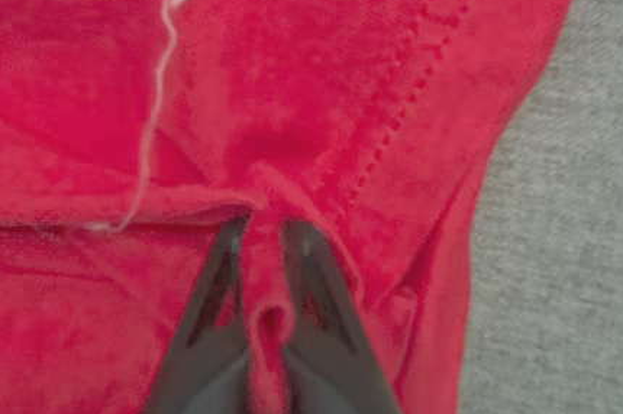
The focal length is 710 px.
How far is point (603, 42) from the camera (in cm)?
11.3
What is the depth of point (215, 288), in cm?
9.2
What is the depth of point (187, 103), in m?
0.11
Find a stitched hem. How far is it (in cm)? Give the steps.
Location: (432, 45)
Endpoints: (399, 78), (504, 125)
Apparent size = sqrt((504 - 399)^2 + (125 - 78)^2) = 115 px
Actual size ≈ 1.8 cm
Distance = focal length * actual size / apparent size = 710 * 1.8 / 115 = 11.1 cm
